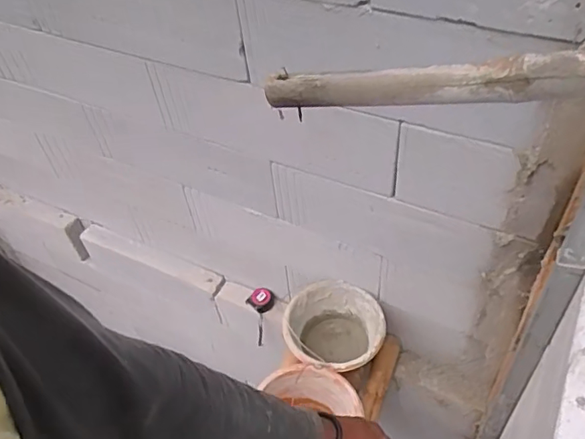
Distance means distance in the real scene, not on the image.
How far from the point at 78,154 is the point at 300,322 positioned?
996 mm

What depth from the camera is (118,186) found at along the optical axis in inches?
70.62

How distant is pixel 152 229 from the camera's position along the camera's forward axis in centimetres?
185.7

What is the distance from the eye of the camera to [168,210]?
1699 mm

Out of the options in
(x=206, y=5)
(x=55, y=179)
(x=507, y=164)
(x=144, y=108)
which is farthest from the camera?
(x=55, y=179)

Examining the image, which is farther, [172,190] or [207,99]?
[172,190]

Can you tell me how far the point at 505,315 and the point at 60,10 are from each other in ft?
4.240

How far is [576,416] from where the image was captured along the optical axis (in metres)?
0.546

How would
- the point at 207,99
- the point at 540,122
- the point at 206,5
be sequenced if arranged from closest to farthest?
the point at 540,122 < the point at 206,5 < the point at 207,99

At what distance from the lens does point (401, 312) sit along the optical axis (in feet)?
4.655

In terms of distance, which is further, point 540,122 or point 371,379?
point 371,379

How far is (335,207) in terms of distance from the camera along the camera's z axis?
1226mm

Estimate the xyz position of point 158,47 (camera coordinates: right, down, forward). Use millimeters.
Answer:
(-305, -394, 1167)

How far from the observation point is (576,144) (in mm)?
805

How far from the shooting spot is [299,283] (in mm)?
1520

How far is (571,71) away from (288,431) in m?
0.422

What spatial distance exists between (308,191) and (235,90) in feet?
0.961

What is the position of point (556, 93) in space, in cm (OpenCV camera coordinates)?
(25.4, -12.2, 49.2)

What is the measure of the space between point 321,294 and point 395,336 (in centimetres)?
25.5

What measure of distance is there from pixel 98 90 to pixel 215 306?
841mm

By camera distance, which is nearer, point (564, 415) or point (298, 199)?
point (564, 415)

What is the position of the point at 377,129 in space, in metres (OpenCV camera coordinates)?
(0.164, -0.174, 0.989)

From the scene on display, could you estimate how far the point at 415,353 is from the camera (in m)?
1.512
